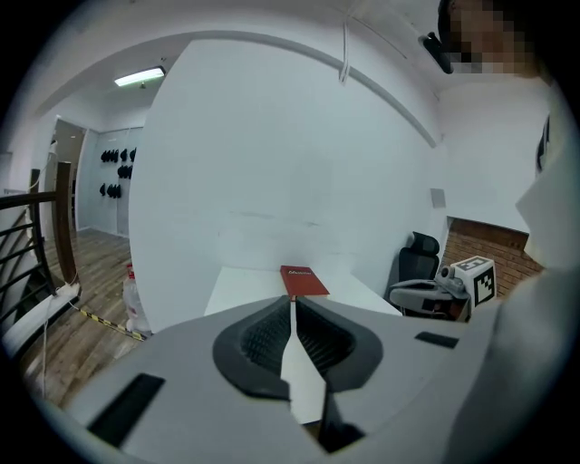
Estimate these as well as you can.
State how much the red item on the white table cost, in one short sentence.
The photo doesn't show its price, so I can't tell.

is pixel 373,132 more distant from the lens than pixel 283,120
yes

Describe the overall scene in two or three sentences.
A wide fisheye view shows an indoor room with white walls, a wood-look floor and a white table with a red item lying on it. A gripper fills the bottom of the view, and a partly visible person is at the right edge. A dark railing and an opening to another area with dark items hanging on the wall are on the left.

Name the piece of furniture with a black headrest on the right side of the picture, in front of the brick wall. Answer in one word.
Chair

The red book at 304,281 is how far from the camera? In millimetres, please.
607 millimetres

